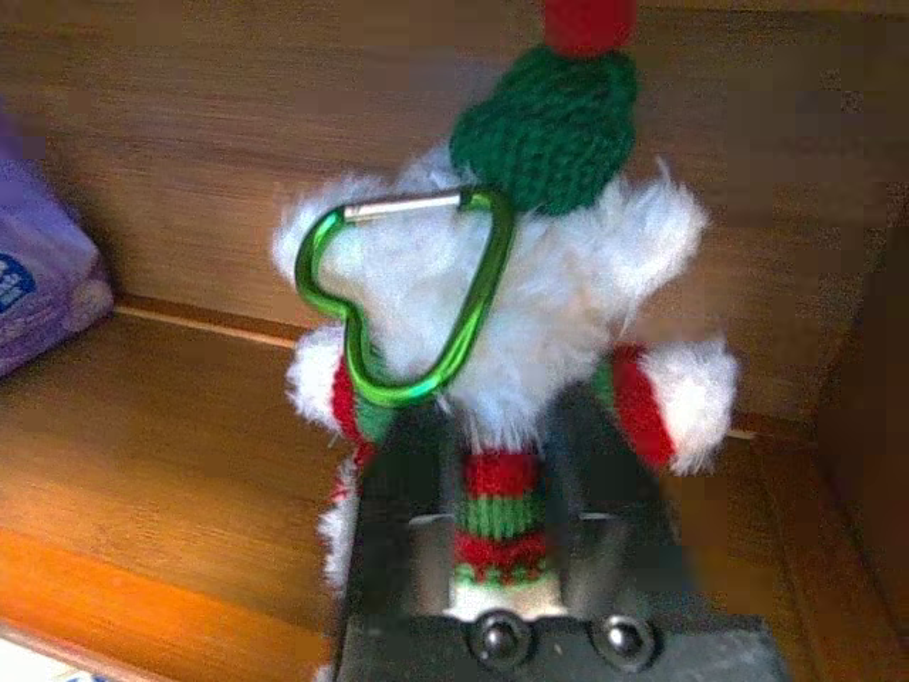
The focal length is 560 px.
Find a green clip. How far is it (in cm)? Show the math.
Position in the image: (387, 394)
Opposite edges: (398, 199), (425, 398)
Size in the image = √((425 - 398)² + (398 - 199)²) = 201 px
Real size ≈ 3.3 cm
Depth = focal length × real size / size in the image = 560 × 3.3 / 201 = 9.2 cm
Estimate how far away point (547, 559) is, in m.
0.093
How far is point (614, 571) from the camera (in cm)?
7.2
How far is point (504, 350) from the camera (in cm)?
9.0
